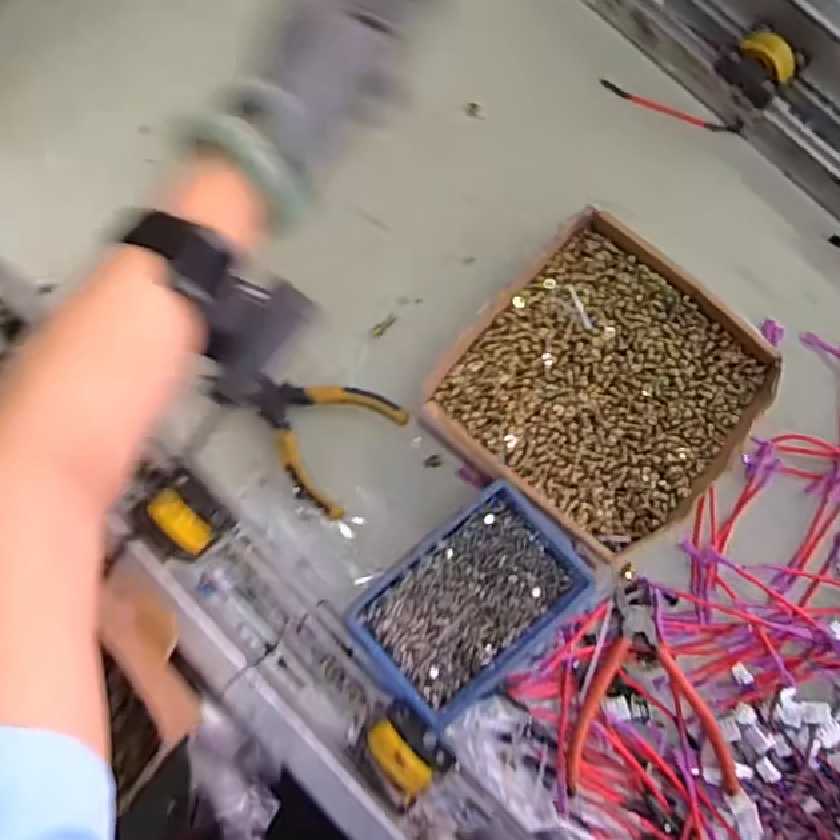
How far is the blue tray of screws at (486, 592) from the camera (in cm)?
52.0
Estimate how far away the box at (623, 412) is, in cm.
55.6
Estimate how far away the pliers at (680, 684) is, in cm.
52.6
